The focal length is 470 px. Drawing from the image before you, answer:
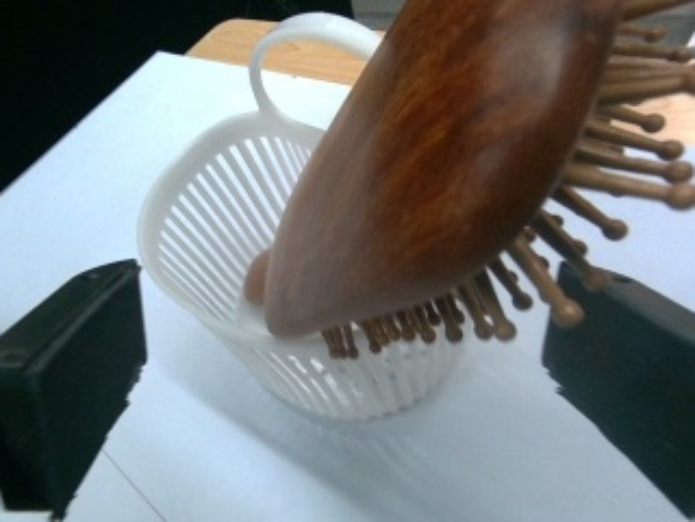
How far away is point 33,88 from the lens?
0.986 m

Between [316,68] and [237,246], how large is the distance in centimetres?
26.1

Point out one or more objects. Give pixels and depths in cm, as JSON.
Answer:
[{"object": "brush", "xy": [428, 164], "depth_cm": 5.3}, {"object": "basket", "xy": [211, 218], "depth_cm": 23.5}]

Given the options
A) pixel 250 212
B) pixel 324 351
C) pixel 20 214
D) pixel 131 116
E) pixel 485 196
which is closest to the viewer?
pixel 485 196

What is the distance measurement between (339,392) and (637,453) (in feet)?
0.398

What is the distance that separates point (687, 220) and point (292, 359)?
20.5cm

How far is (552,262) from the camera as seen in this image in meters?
0.244

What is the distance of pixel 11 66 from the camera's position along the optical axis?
0.934m

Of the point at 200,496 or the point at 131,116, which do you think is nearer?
the point at 200,496

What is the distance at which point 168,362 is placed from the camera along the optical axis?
0.863 ft

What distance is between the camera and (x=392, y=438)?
212 mm

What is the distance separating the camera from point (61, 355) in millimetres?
61

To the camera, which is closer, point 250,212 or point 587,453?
point 587,453

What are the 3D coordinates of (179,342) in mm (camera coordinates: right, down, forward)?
(-99, 48, 269)

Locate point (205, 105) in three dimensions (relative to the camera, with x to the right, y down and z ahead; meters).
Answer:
(-0.127, -0.139, 0.411)

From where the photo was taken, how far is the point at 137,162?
386mm

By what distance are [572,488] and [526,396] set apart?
0.122 ft

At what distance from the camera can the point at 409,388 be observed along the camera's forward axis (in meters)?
0.199
